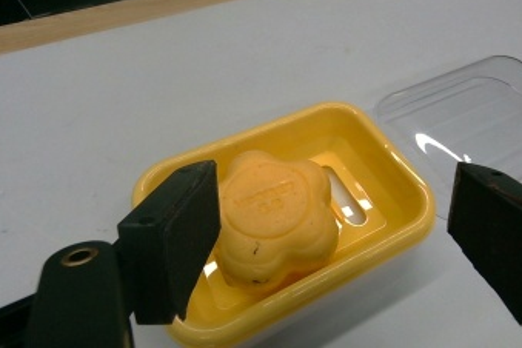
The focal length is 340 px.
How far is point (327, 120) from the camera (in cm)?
19.5
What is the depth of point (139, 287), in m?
0.065
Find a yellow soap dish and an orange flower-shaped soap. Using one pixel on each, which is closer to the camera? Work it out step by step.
Yellow soap dish: pixel (407, 202), depth ≈ 16.7 cm
Orange flower-shaped soap: pixel (274, 216), depth ≈ 13.8 cm
Depths: 13.8 < 16.7
Answer: orange flower-shaped soap
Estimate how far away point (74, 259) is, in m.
0.062
